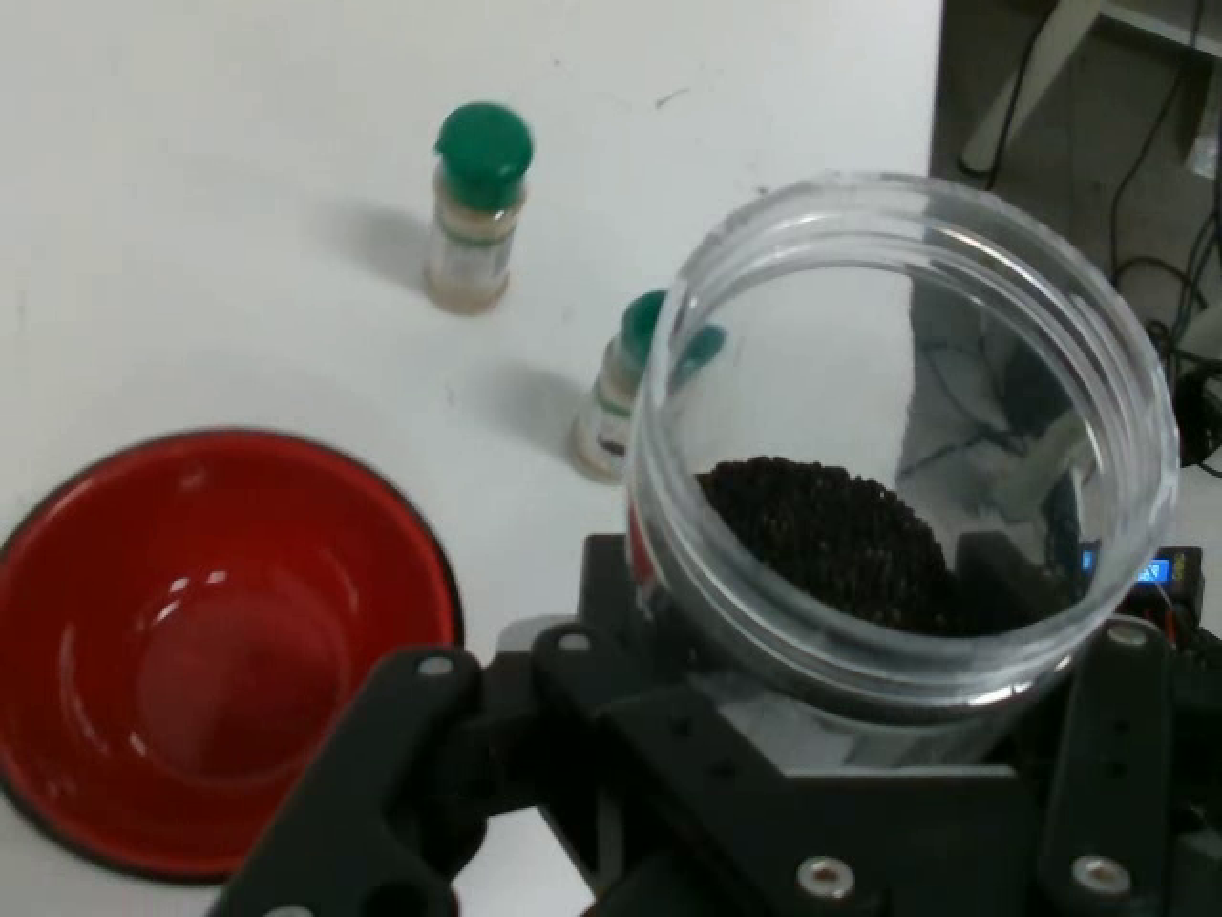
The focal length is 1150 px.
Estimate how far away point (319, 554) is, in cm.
44.0
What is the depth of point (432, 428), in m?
0.50
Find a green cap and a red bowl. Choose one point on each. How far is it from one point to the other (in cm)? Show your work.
Green cap: at (485, 148), depth ~ 43.9 cm
Red bowl: at (210, 587), depth ~ 44.1 cm
Offset in the image plane ~ 19.7 cm
Depth offset = 44.1 - 43.9 = 0.2 cm
Total distance = sqrt(offset in the image plane**2 + depth offset**2) = sqrt(19.7**2 + 0.2**2) = 19.7 cm
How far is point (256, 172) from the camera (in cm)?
53.5
